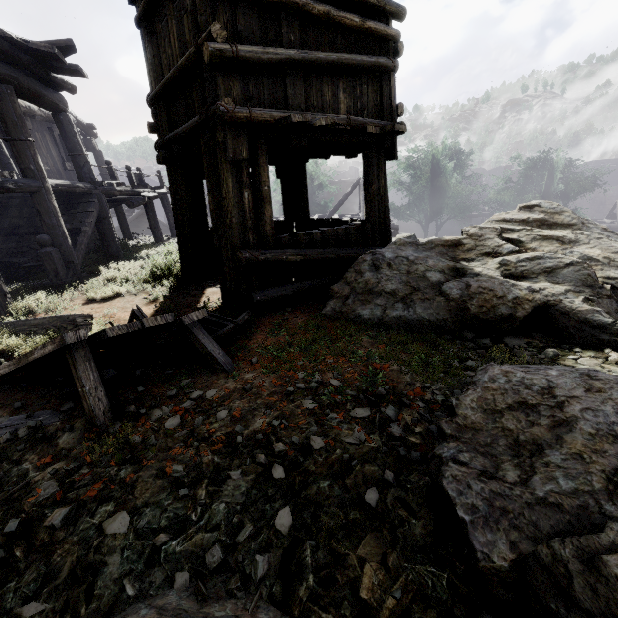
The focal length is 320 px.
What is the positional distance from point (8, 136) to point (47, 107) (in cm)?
194

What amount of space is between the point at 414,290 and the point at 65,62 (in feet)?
29.9

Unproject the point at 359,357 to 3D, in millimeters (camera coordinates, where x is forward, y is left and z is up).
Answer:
(3613, -571, -548)

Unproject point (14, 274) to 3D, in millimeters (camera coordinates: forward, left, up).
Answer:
(8772, 8127, 945)

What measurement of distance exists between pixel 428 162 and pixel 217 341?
121 feet

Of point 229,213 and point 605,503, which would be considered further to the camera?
point 229,213

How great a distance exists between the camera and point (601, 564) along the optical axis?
1.11 m

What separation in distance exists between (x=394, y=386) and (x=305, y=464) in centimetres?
124

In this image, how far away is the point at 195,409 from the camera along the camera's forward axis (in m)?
2.96

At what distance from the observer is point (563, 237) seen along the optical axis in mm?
4968

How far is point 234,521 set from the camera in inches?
78.4

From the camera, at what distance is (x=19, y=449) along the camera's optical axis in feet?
8.79

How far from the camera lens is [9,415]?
10.2 ft

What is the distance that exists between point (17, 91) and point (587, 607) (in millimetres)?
11096

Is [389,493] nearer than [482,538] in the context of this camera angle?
No

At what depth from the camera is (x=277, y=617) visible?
1606 mm

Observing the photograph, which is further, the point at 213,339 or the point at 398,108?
the point at 398,108

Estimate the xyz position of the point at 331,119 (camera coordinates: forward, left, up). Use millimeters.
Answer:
(5256, -371, 3134)

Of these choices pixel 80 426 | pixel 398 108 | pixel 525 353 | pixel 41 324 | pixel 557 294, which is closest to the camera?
pixel 80 426

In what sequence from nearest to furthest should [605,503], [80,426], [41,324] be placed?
[605,503] → [80,426] → [41,324]

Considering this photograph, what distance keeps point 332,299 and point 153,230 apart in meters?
12.5

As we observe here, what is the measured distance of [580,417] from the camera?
1.59 meters

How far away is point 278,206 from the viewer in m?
44.2
